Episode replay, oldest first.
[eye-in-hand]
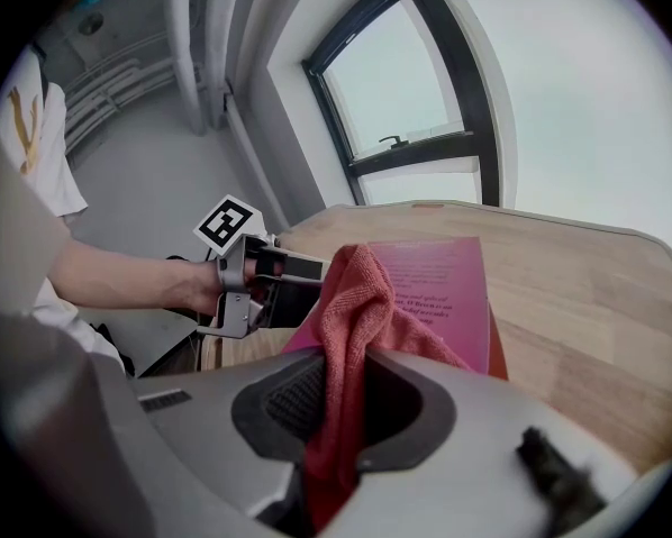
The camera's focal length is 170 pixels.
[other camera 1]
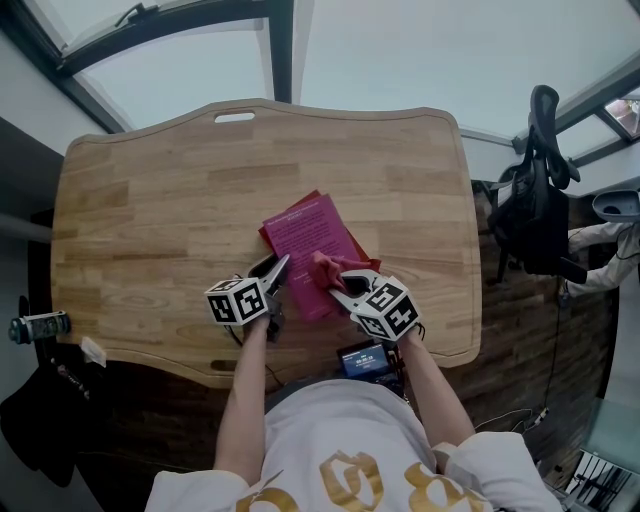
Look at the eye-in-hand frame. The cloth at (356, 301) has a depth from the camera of 9.9 cm.
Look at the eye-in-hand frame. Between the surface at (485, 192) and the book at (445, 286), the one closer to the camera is the book at (445, 286).
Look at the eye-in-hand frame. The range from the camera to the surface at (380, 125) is 79.7 cm.
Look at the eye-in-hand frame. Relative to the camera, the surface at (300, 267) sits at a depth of 17.6 cm.
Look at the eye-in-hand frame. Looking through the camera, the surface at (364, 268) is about 10.3 cm away.
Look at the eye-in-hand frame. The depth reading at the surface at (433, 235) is 32.6 cm.
